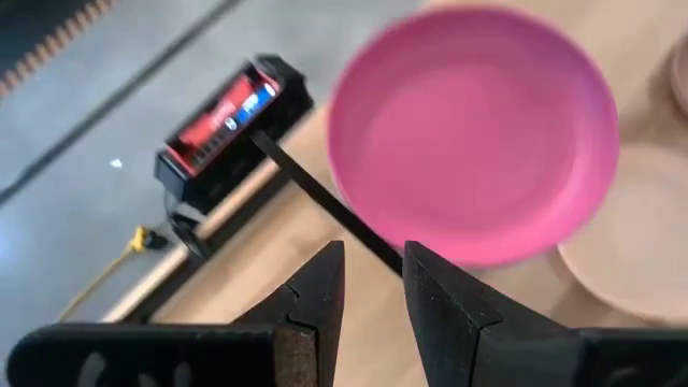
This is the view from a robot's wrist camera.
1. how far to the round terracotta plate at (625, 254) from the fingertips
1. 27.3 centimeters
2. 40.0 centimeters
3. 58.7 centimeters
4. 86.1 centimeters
2
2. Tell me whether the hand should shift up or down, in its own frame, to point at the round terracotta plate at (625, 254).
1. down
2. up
1
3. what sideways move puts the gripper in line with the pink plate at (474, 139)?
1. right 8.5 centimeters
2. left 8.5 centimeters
1
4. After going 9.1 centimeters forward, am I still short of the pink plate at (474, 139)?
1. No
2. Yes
2
